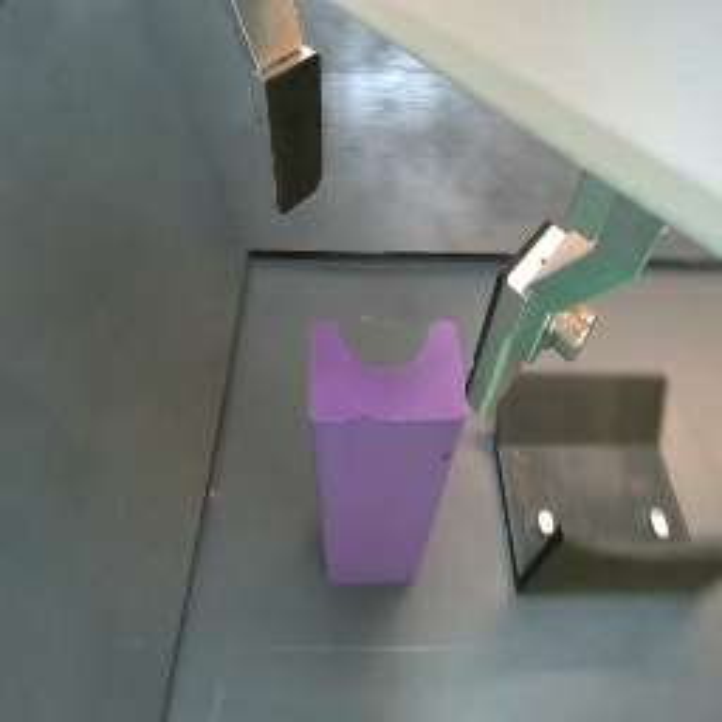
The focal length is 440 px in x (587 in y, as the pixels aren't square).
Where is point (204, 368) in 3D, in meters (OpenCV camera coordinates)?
(-0.110, 0.002, 0.328)

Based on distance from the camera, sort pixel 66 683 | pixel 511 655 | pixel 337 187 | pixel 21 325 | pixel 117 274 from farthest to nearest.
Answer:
pixel 337 187 > pixel 117 274 > pixel 511 655 > pixel 21 325 > pixel 66 683

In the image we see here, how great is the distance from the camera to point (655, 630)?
0.881ft

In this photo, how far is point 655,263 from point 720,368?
0.090m

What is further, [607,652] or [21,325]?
[607,652]

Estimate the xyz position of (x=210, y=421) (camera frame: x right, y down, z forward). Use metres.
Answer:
(-0.103, 0.031, 0.319)

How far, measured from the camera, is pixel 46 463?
23.0 centimetres

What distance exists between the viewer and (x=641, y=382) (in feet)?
1.013

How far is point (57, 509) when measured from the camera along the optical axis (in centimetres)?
22.8

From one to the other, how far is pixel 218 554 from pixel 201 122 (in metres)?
0.279

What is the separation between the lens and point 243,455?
0.321 meters

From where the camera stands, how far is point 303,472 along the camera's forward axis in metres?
0.315

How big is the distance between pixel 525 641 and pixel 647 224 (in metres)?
0.239

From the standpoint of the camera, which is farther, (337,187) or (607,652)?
(337,187)

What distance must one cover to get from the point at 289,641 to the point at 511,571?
0.145m

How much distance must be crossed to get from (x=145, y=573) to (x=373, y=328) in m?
0.216

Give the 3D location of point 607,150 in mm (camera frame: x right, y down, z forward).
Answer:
(36, -23, 62)

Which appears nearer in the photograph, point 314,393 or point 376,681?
point 314,393

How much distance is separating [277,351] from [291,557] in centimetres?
12.9

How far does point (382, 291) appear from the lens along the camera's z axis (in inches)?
15.51

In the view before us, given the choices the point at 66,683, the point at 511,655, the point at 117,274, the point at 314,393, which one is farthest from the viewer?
the point at 117,274

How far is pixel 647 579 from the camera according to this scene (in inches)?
10.16

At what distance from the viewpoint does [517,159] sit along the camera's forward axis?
1.286 ft
